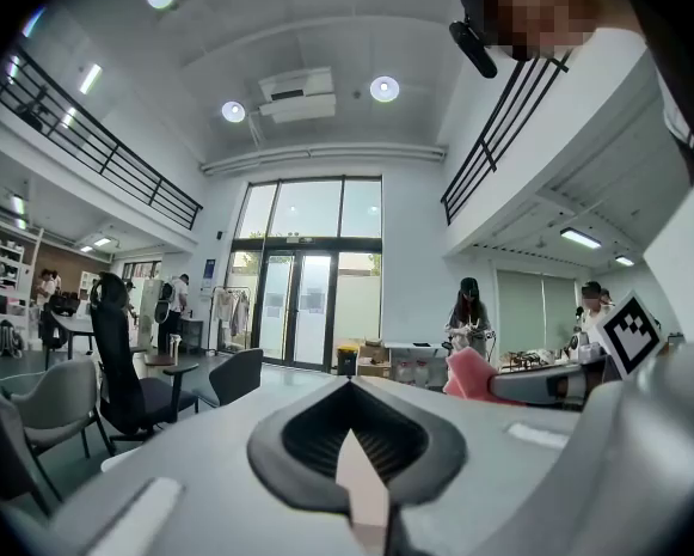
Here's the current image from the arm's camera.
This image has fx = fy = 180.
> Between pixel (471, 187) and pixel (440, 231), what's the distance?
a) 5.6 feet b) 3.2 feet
b
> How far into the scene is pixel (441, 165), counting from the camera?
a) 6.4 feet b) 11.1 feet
b
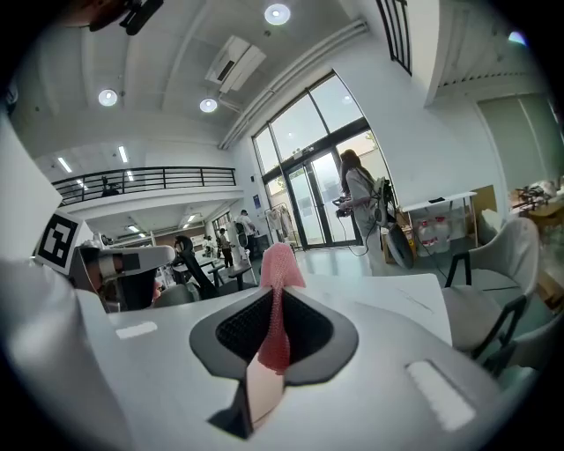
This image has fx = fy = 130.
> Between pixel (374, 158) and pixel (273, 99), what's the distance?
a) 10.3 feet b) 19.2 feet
a
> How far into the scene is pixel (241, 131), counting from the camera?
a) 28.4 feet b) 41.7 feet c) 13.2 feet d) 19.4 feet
c
